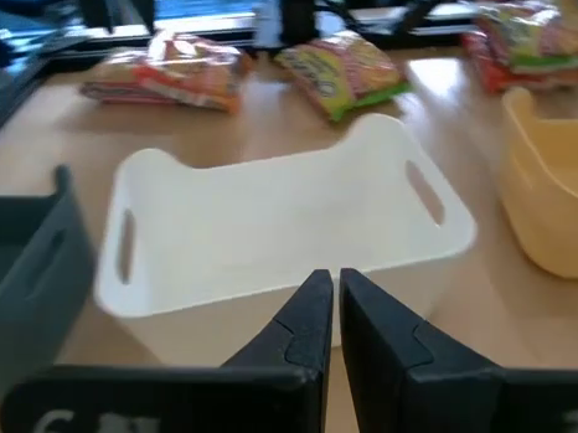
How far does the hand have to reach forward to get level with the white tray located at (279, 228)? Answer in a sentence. Projected onto the approach axis, the distance from the fingertips to the white tray located at (279, 228) comes to 0.200 metres.
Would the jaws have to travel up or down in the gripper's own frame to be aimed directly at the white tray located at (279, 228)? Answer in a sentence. To aim directly at the white tray located at (279, 228), the end effector must shift, in its own frame, down.
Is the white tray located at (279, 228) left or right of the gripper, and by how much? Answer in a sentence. The left/right gap between the gripper fingers and the white tray located at (279, 228) measures 0.023 metres to the left.
